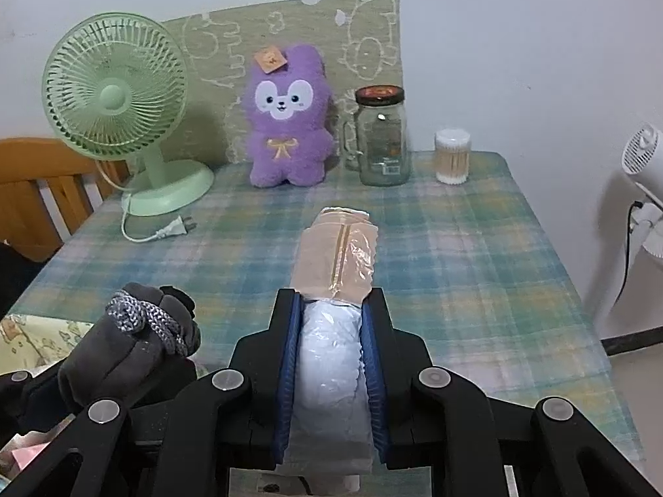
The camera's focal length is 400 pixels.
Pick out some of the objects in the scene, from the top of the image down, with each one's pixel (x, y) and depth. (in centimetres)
1. green electric fan: [114, 85], 46.0 cm
2. purple plush toy: [286, 107], 59.2 cm
3. cotton swab container: [452, 146], 56.3 cm
4. glass jar: [383, 158], 57.8 cm

